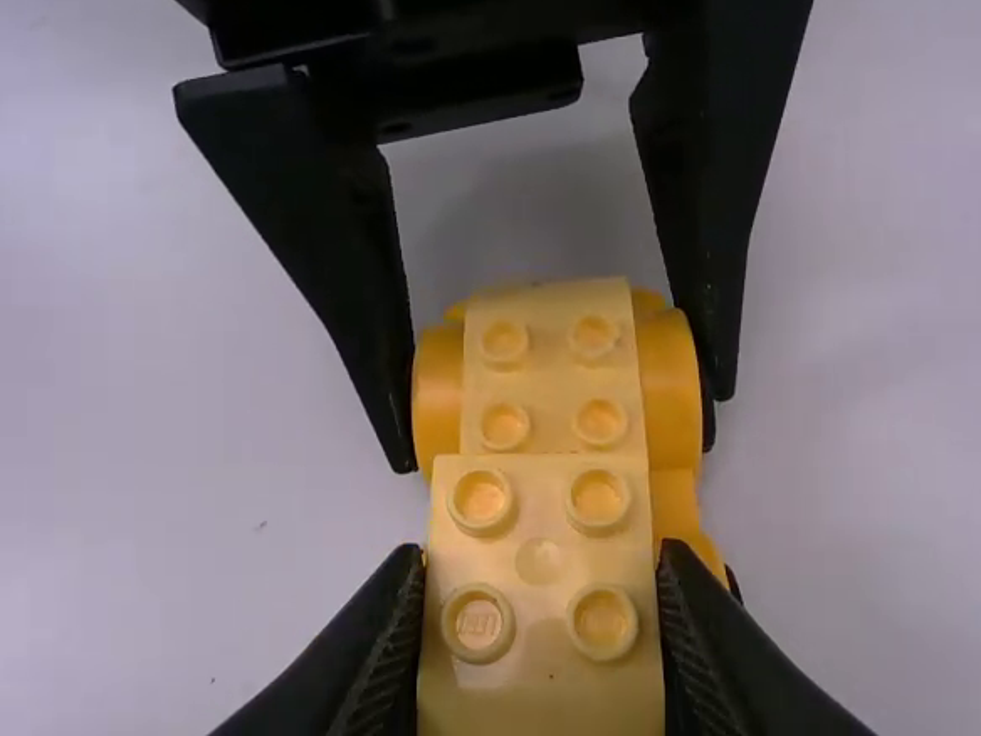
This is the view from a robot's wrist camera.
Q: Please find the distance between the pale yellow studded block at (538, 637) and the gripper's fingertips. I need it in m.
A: 0.011 meters
